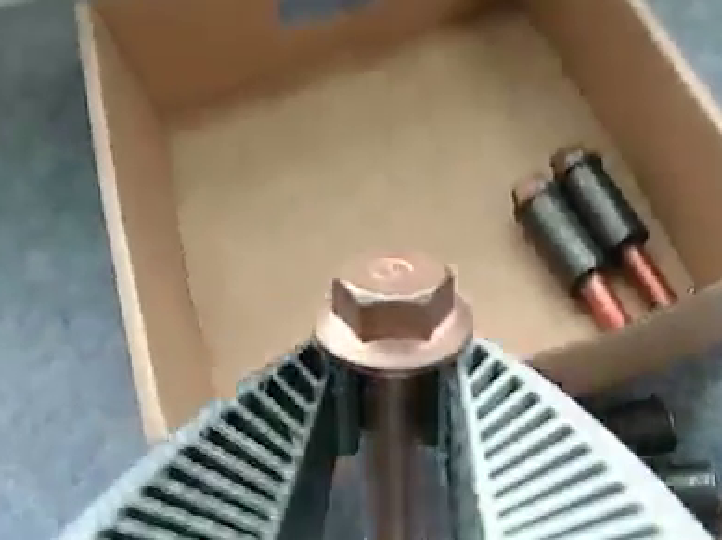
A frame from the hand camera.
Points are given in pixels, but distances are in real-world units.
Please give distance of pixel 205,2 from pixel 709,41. 20.6 cm
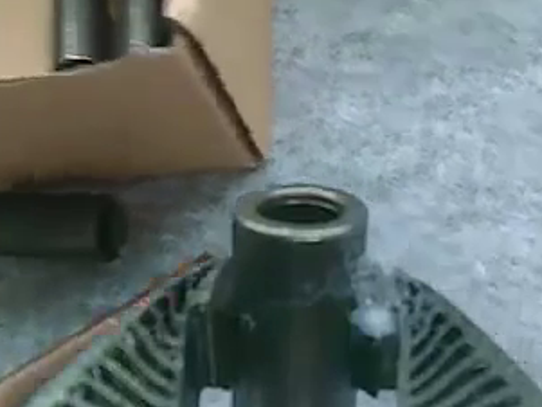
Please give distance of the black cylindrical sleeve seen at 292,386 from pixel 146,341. 2.0 cm
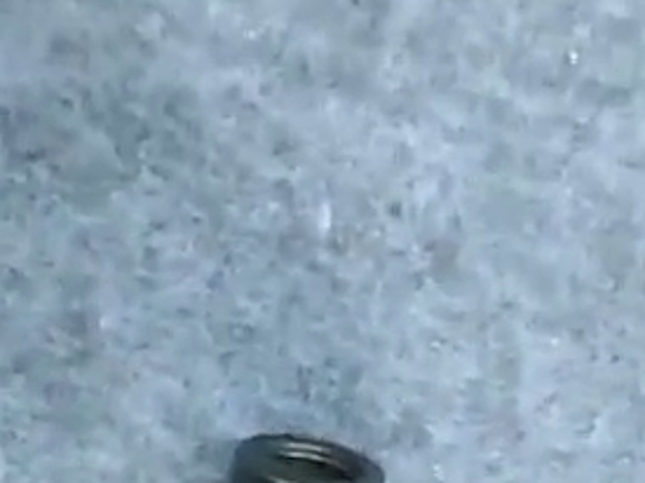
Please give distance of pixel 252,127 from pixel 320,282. 2.1 cm
